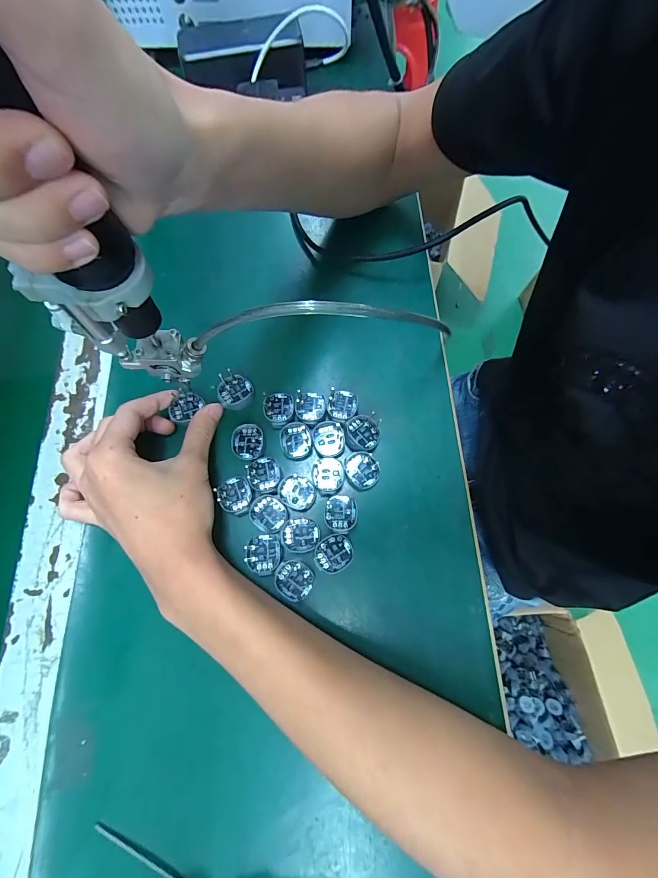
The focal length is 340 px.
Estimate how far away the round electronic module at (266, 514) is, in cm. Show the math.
Opposite edges: (249, 514), (288, 514)
Physical size ≈ 2.9 cm
Apparent size = 288 − 249 = 39 px
Distance = focal length × physical size / apparent size = 340 × 2.9 / 39 = 25.3 cm
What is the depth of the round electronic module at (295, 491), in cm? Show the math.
Opposite edges: (278, 493), (316, 493)
Physical size ≈ 2.9 cm
Apparent size = 316 − 278 = 38 px
Distance = focal length × physical size / apparent size = 340 × 2.9 / 38 = 25.9 cm
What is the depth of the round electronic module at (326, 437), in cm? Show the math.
Opposite edges: (327, 420), (327, 457)
Physical size ≈ 2.9 cm
Apparent size = 457 − 420 = 37 px
Distance = focal length × physical size / apparent size = 340 × 2.9 / 37 = 26.6 cm
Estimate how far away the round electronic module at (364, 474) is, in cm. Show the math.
Opposite edges: (362, 452), (362, 491)
Physical size ≈ 3.0 cm
Apparent size = 491 − 452 = 39 px
Distance = focal length × physical size / apparent size = 340 × 3.0 / 39 = 26.2 cm
